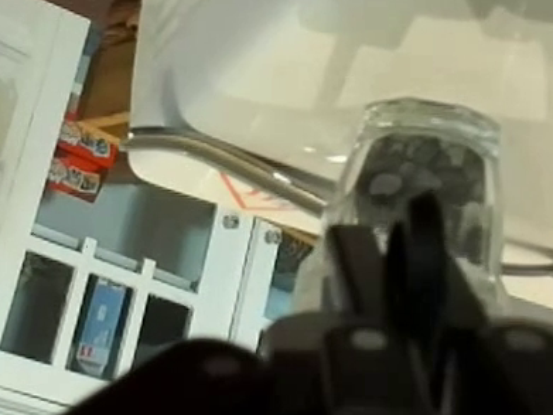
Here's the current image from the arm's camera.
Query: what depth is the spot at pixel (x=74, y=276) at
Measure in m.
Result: 1.855
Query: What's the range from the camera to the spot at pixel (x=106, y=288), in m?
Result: 1.898
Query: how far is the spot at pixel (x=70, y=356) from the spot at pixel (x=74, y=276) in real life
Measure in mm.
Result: 142
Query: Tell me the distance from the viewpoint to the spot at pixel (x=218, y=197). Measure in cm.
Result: 35.5
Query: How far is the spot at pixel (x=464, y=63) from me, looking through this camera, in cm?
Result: 22.2
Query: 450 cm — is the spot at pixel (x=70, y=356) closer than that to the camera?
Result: Yep
